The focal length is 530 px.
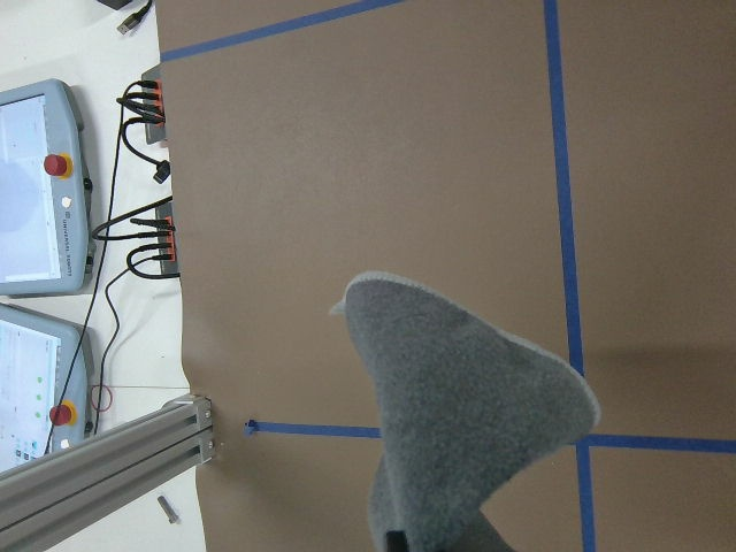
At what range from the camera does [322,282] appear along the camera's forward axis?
520mm

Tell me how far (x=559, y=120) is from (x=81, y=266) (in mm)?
651

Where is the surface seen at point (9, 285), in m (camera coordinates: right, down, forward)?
(-0.542, 0.017, 0.799)

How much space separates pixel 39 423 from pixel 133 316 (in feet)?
0.765

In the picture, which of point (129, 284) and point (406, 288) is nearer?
point (406, 288)

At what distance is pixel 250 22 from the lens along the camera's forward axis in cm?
53.1

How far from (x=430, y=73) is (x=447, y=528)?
0.411m

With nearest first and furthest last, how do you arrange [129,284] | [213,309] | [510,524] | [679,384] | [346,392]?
[679,384] → [510,524] → [346,392] → [213,309] → [129,284]

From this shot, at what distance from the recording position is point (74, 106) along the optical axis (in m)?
0.747

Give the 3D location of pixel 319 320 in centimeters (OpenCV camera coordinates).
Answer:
(-5.0, 4.5, 52.4)

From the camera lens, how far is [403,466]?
154mm

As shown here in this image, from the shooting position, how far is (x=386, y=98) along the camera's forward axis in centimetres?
48.4

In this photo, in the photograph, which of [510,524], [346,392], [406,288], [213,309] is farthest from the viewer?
[213,309]

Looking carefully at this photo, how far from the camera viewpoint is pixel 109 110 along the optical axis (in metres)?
0.737

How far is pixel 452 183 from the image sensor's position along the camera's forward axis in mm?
467

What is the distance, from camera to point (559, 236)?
0.436 m

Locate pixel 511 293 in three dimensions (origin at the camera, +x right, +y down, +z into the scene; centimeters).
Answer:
(12.1, 1.7, 45.4)

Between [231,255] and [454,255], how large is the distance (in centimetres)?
23.6

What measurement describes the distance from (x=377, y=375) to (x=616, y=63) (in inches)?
13.82

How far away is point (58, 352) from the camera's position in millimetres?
766

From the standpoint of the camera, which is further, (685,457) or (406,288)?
(685,457)

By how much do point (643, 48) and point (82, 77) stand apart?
2.349 feet
